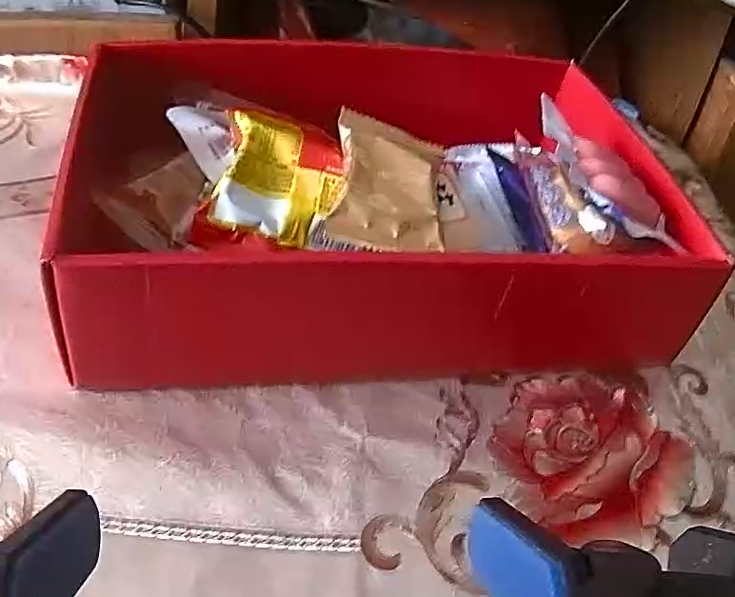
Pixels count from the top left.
Comparing point <642, 193> and the floral cloth at <195, 445>, the more distant object is point <642, 193>.
The Euclidean distance from the gold packet at <388, 193> to the yellow-and-red packet at <279, 179> measures 4.6 centimetres.
A straight line from the red box at <386, 310> to point <186, 523> would be 10.4 centimetres long.
Relative to the camera, the yellow-and-red packet at <279, 179> sits at a depth of 29.2 centimetres.
Seen from the camera, the red box at <386, 310> lies at a depth of 26.1 centimetres.
Looking through the camera, the gold packet at <388, 193> is about 28.6 centimetres away.
Of point <695, 410> and point <186, 523>, the one farther from the camera is point <695, 410>.
